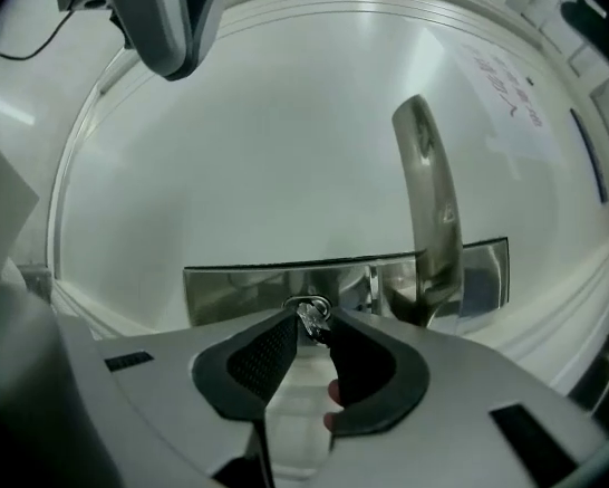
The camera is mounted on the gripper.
- Depth reading at the spot at x=296, y=146 in cm? Roughly is fine.
- 14 cm
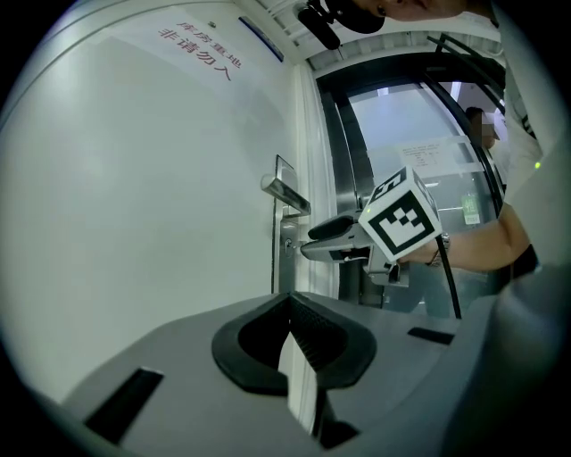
- Depth reading at the spot at x=267, y=211 in cm? Roughly is fine.
- 24 cm
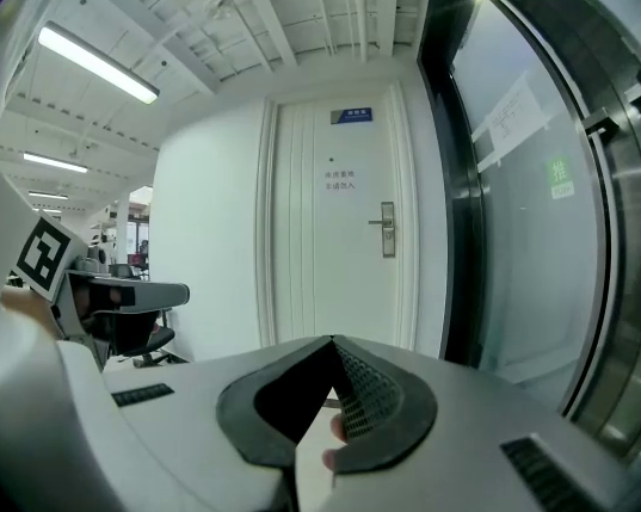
- Depth reading at the spot at x=225, y=129 in cm? Roughly is fine.
- 123 cm
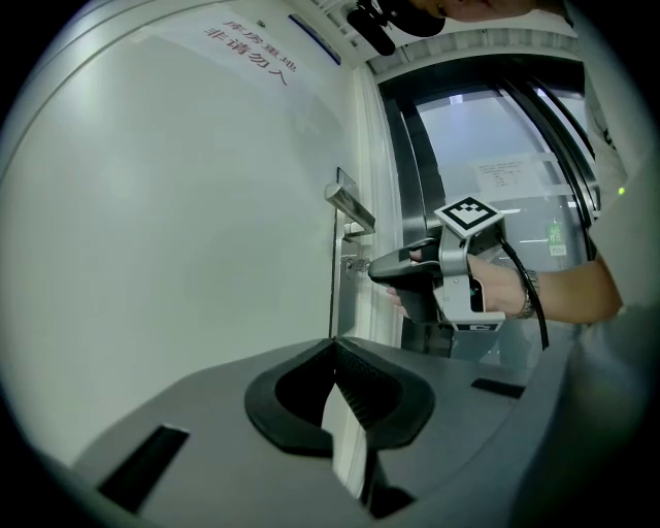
- Depth reading at the spot at x=200, y=166 in cm? Roughly is fine.
- 11 cm
